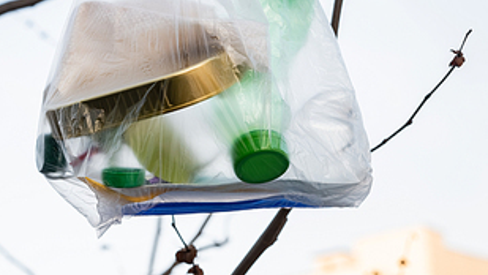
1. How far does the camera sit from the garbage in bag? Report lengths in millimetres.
Somewhere near 794 mm.
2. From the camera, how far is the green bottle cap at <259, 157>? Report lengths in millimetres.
Maybe 782 mm.
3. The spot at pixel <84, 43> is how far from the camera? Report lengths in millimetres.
I'd say 816 mm.
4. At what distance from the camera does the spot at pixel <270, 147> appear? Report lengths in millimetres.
Roughly 784 mm.
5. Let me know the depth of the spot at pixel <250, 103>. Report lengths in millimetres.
Roughly 797 mm.
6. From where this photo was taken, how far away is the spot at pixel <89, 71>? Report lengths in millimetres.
Estimated at 806 mm.
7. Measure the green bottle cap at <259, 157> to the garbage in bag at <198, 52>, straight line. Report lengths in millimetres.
Around 85 mm.
